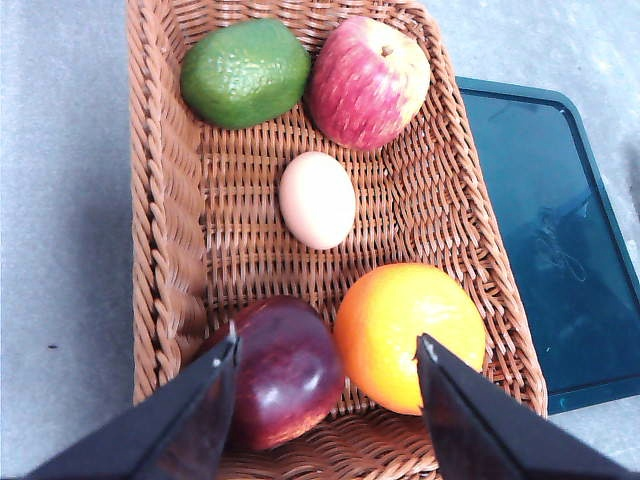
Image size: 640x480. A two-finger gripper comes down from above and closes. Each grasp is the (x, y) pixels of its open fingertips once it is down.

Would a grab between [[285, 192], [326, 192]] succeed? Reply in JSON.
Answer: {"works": false, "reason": "too_narrow"}

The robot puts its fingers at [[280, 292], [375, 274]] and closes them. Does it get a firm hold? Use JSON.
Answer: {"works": false, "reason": "misses"}

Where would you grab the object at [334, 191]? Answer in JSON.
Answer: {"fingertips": [[255, 189], [360, 216]]}

